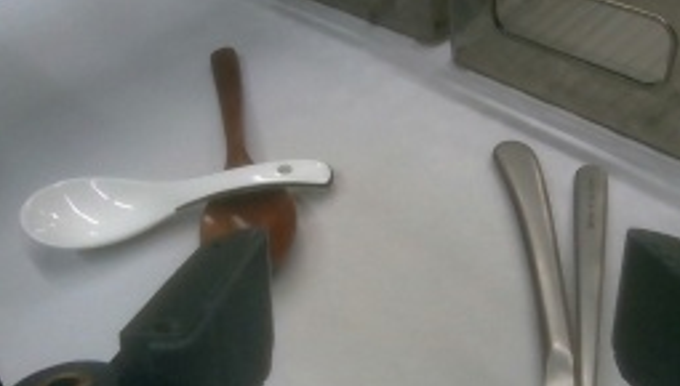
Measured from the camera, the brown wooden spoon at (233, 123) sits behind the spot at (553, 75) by four centimetres.
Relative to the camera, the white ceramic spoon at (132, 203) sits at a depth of twenty-seven centimetres.
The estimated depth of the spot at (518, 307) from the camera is twenty-one centimetres.
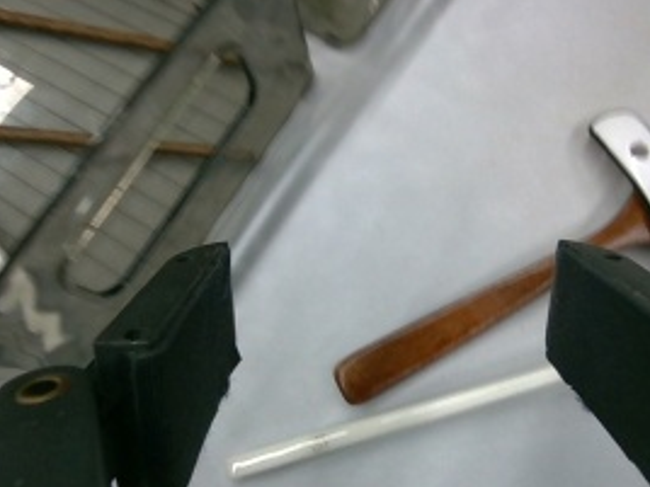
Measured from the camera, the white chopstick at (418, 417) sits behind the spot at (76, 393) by eleven centimetres.
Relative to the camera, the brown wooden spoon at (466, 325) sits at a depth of seventeen centimetres.
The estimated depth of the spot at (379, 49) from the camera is twenty-two centimetres.
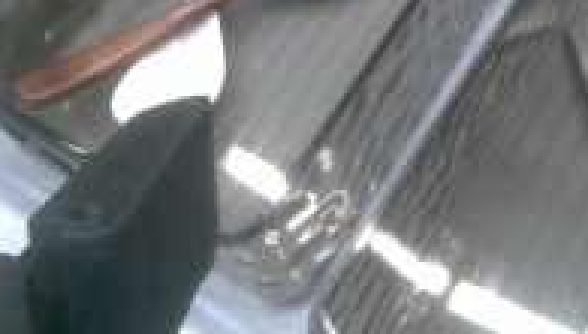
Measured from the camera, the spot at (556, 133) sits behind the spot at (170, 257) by sixteen centimetres.
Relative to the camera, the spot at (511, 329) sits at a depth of twenty-two centimetres.
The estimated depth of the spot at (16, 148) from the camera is twenty-nine centimetres.
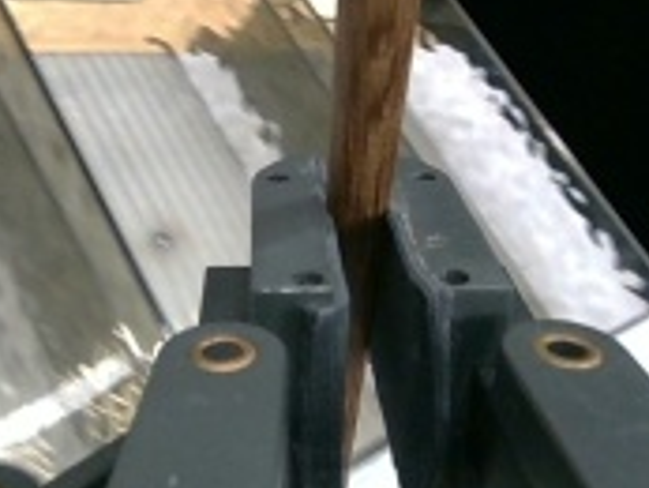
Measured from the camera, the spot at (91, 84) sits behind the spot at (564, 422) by thirty-five centimetres.
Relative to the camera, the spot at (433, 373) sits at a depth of eight centimetres.
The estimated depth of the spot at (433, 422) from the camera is eight centimetres.
